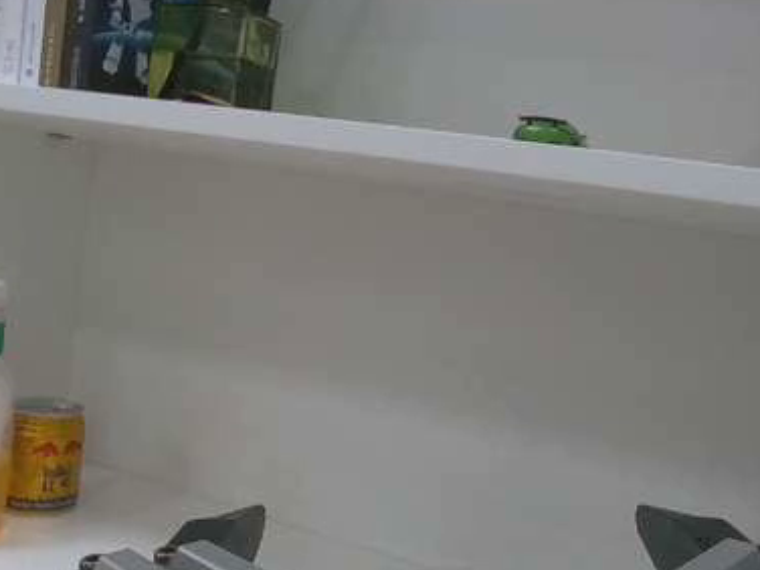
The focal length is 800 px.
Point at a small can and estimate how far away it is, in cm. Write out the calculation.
Location: (47, 423)
Edges: (43, 511), (51, 400)
Span in the image = sqrt((51 - 43)^2 + (511 - 400)^2) = 111 px
Actual span: about 9.4 cm
Distance = focal length * actual span / span in the image = 800 * 9.4 / 111 = 67.7 cm
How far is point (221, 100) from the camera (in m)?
0.594
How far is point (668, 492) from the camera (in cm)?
62.5
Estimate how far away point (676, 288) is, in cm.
61.3
